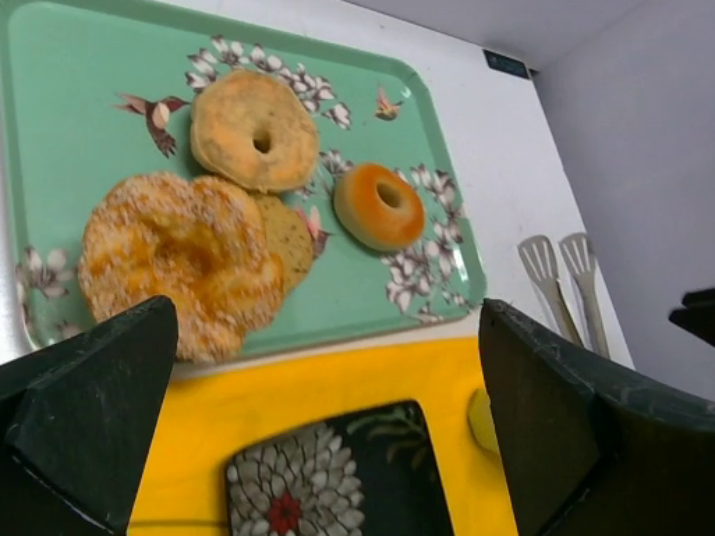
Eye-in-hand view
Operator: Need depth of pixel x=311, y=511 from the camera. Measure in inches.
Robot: 16.0in
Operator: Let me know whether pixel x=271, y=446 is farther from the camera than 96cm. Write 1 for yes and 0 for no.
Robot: 0
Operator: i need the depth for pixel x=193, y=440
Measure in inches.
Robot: 14.7in
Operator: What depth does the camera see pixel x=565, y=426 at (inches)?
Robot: 3.7in
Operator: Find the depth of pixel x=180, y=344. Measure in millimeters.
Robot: 313mm
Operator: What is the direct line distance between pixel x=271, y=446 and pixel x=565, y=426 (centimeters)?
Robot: 32.5cm
